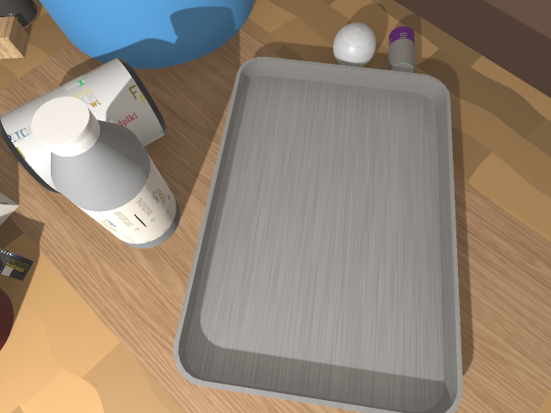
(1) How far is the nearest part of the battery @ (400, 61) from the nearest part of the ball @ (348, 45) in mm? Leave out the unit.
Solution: 16
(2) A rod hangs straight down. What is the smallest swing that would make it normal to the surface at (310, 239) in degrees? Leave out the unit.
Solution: 0
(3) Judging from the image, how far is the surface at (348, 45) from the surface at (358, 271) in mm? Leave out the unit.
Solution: 217
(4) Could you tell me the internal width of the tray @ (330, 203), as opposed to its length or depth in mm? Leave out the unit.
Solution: 195
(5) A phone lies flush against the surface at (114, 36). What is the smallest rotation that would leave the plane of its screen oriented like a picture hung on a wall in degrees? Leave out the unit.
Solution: 4
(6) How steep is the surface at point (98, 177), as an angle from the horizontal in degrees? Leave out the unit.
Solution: 61
